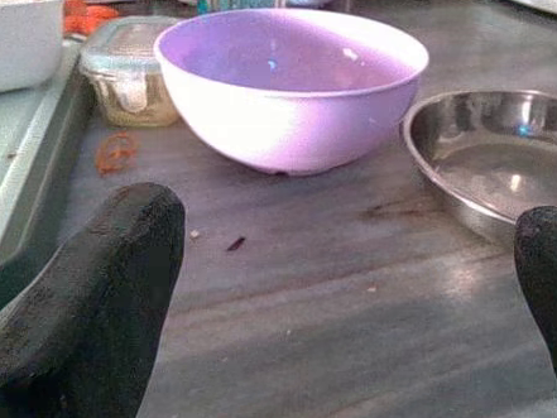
Given point (162, 188) and point (260, 388), return the one farther from the camera.
Point (260, 388) is the farther one.
Give me the range from the camera to point (24, 13). (Unit: centimeters)
Approximately 27.4 cm.
Is point (272, 277) nearer to the camera than point (133, 27), or the other way round?
It's point (272, 277).
Depth to point (43, 193), please. (Unit: centimeters)
I'd estimate 21.8 cm.
How far from the camera would you say point (446, 171) is? (Unit: centimeters)
The camera is 26.2 cm from point (446, 171).
Measure point (24, 13) to point (260, 388), straight line. (Unit: centimeters)
I'd say 23.3 cm.
Roughly how far is point (43, 193) from point (162, 188) in the actual scene? (Unit: centimeters)
approx 14.2 cm
